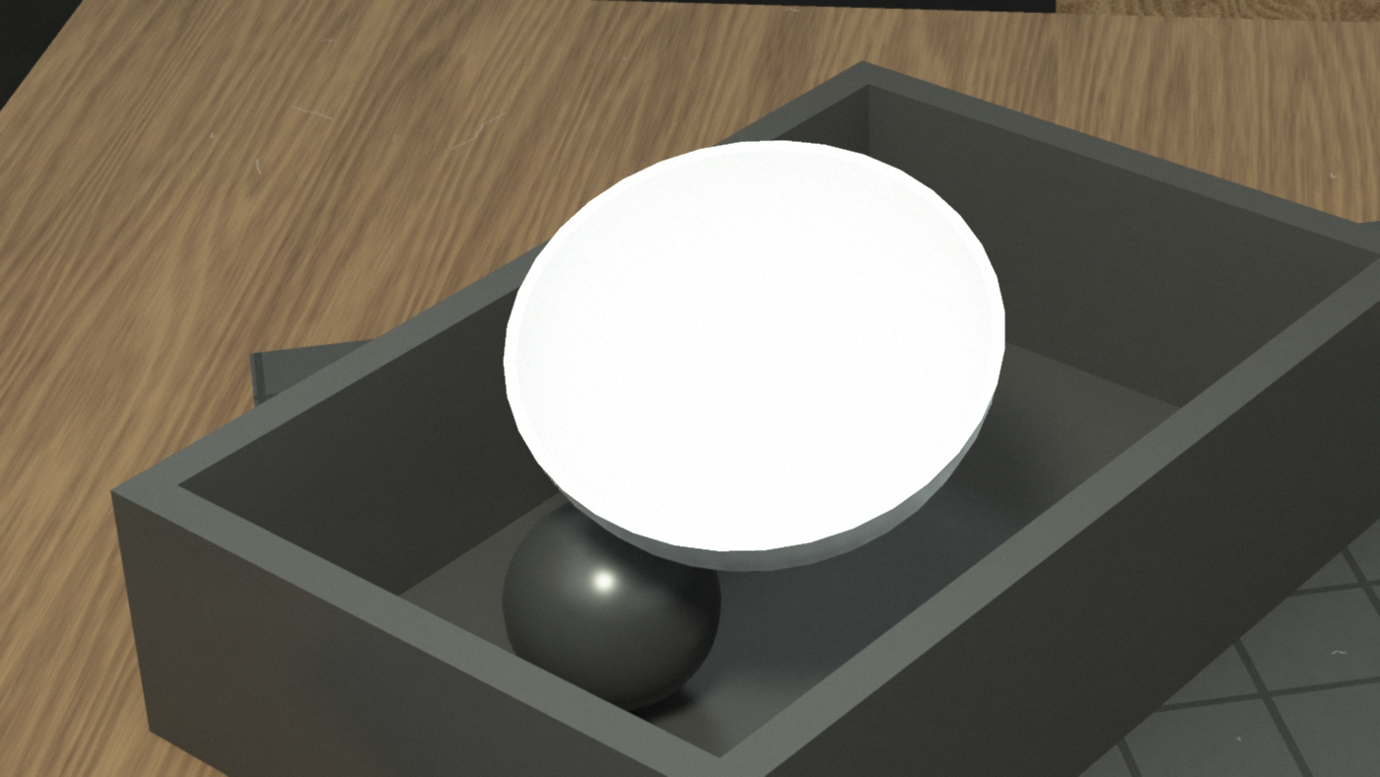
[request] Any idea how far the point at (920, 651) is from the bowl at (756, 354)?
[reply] 13.7 cm
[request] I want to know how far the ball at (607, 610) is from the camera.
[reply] 79.2 cm
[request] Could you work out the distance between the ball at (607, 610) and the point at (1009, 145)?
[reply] 22.6 cm
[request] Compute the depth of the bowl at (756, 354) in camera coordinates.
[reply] 83.6 cm
